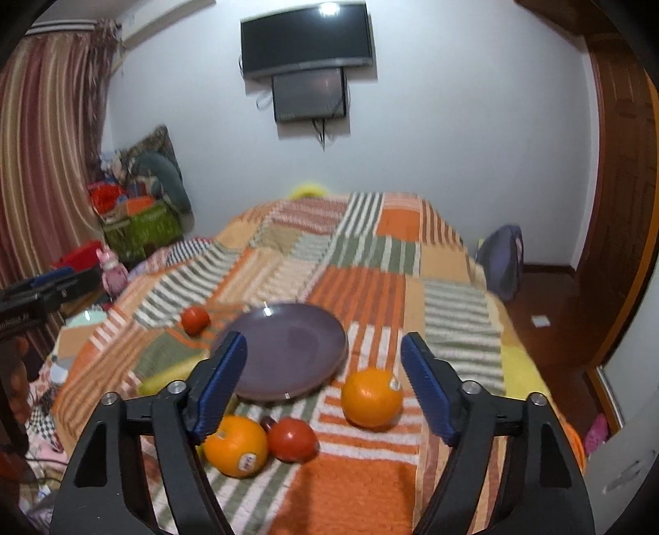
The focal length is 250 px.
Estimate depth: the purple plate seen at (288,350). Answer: about 34.2 cm
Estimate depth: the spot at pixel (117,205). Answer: about 119.9 cm
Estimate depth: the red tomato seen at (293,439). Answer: about 19.1 cm
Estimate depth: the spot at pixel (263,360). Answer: about 32.7 cm
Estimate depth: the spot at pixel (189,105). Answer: about 122.7 cm
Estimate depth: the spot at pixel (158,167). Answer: about 131.0 cm
